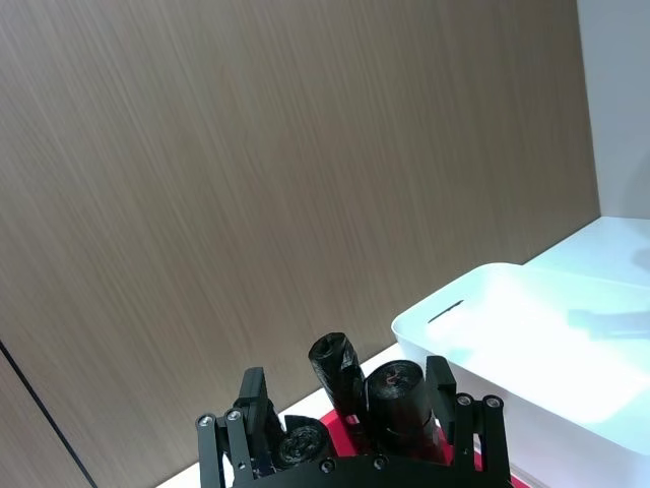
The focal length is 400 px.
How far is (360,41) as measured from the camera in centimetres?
56.2

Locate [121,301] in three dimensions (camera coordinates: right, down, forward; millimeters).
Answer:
(-247, 74, 478)

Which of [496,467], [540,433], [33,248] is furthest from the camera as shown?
[33,248]

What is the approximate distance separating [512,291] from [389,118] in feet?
0.986

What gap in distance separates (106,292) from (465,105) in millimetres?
592

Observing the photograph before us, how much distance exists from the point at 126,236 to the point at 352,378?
12.19 inches

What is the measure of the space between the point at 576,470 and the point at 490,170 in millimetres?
497

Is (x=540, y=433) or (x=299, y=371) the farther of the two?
(x=299, y=371)

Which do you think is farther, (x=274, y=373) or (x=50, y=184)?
(x=274, y=373)

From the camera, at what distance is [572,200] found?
0.789 m

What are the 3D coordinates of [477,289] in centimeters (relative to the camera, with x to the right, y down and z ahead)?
(20.6, 6.8, 54.6)

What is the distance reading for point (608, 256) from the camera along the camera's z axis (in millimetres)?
683

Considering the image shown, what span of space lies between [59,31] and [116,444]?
483 millimetres

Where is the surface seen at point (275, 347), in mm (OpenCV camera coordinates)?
(-73, 152, 567)

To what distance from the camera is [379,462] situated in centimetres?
13.0

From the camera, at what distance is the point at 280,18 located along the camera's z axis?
0.514 m

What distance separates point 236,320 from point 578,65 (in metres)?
0.770

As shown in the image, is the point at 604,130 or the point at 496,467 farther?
the point at 604,130

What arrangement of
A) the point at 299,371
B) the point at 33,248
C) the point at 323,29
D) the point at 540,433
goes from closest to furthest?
1. the point at 540,433
2. the point at 33,248
3. the point at 323,29
4. the point at 299,371

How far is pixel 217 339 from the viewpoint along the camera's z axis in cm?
53.1

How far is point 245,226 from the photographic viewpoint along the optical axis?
52.8cm

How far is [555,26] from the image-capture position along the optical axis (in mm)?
712

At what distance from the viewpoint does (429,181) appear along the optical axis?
640 millimetres
